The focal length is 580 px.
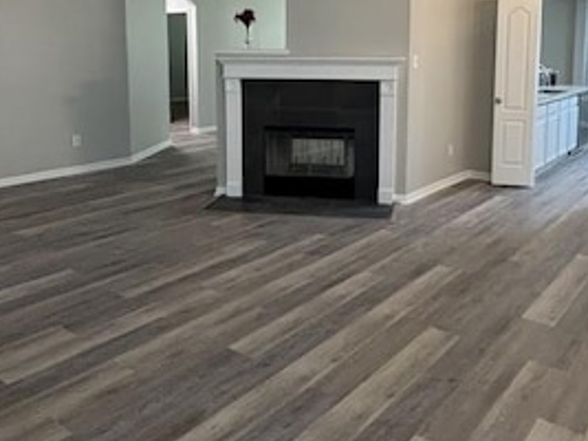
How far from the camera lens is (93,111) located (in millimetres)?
7051

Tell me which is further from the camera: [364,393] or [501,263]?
[501,263]

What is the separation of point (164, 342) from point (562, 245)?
2.99m

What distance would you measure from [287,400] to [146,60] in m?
6.05

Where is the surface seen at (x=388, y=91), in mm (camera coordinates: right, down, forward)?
(879, -1207, 5130)

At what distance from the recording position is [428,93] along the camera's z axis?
5.55 metres

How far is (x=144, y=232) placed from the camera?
4.84 m

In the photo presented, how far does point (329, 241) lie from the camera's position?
4.57 m

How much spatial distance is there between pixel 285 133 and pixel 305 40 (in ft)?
3.03

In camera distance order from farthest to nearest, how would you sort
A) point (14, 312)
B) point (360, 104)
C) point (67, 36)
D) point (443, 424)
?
point (67, 36) → point (360, 104) → point (14, 312) → point (443, 424)

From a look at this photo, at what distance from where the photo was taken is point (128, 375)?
288cm

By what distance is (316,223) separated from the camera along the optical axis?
5.00 meters

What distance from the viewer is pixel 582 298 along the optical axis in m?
3.53

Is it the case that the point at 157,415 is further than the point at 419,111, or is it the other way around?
the point at 419,111

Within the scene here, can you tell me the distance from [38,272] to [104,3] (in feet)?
13.2

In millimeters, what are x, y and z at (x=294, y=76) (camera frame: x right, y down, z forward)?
(12, -1383, 5285)

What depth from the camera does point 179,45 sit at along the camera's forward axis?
39.4 ft

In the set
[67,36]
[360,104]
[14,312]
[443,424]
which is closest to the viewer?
[443,424]

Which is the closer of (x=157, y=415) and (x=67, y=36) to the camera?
(x=157, y=415)

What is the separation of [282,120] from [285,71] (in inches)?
19.2

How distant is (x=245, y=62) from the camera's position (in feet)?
17.6

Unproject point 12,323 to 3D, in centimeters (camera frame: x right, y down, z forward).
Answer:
(-149, 49, 341)

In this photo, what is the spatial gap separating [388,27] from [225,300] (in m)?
2.98
